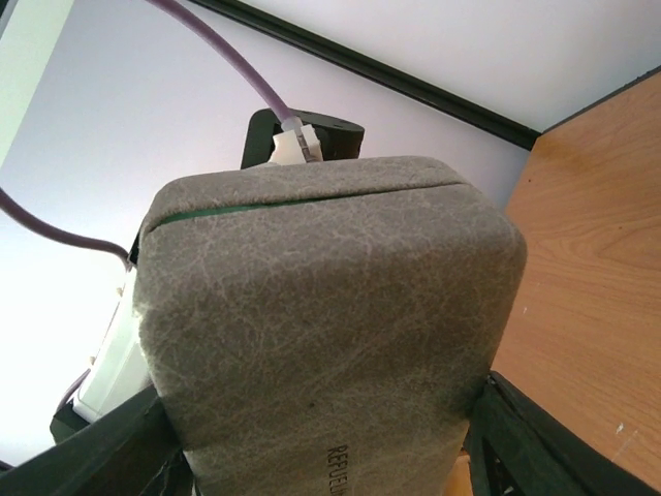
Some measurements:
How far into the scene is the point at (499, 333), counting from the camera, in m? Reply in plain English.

The distance between the lens and the point at (499, 333) is 0.077 m.

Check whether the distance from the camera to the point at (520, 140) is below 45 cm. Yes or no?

No

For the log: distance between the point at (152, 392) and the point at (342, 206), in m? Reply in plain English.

Taking depth into account, the point at (152, 392) and the point at (342, 206) are 0.050 m apart.

